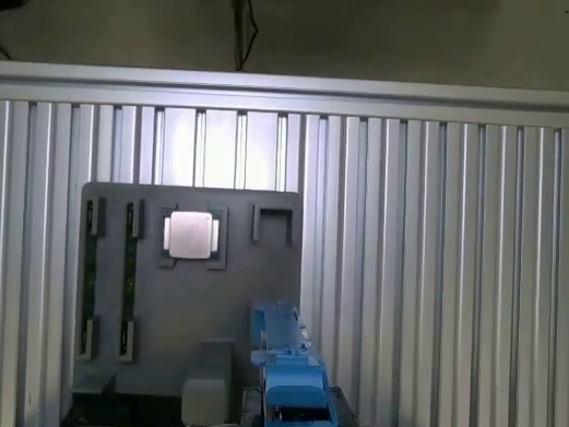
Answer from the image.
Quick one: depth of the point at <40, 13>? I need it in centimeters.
Around 123 cm.

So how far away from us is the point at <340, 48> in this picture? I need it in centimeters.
Around 135 cm.

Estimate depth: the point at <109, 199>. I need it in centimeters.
Around 39 cm.

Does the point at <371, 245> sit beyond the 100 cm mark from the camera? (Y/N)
N.

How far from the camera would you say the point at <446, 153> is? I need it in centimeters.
Around 44 cm.

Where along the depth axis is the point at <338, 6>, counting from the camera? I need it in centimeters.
Around 136 cm.

